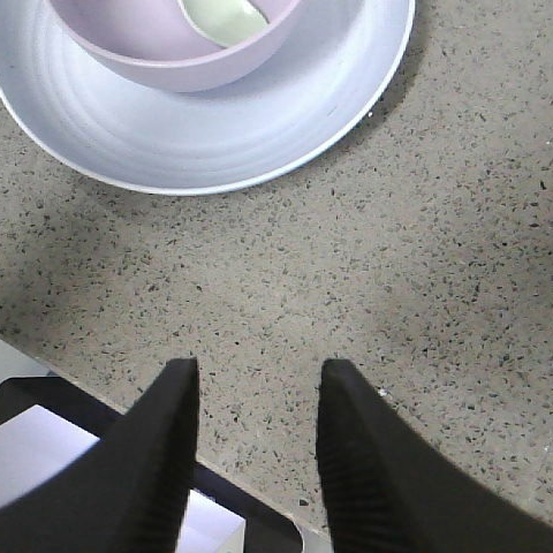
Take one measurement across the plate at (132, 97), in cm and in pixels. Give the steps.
Real size ≈ 18.1 cm
Edge pixels: (1, 97), (378, 97)
Apparent size = 378 - 1 = 377 px
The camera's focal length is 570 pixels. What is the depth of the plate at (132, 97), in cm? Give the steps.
Depth = focal length * real size / apparent size = 570 * 18.1 / 377 = 27.4 cm
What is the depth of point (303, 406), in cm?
25.5
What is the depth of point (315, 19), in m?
0.308
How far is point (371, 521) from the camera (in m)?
0.077
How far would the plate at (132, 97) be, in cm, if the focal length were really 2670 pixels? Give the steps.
Depth = focal length * real size / apparent size = 2670 * 18.1 / 377 = 128.2 cm
